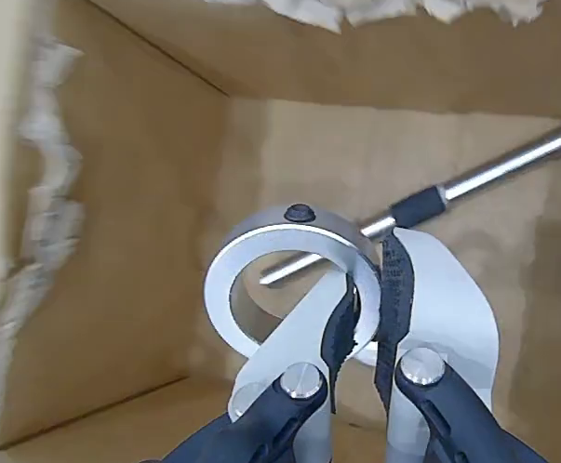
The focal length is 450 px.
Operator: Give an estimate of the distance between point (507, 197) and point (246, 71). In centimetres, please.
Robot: 18.0
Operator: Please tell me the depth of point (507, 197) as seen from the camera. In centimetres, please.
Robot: 26.1
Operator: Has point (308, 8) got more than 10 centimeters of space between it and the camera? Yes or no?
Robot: yes
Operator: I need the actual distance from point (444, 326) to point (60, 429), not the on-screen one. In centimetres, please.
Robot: 23.5
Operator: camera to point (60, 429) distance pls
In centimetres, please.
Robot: 25.3
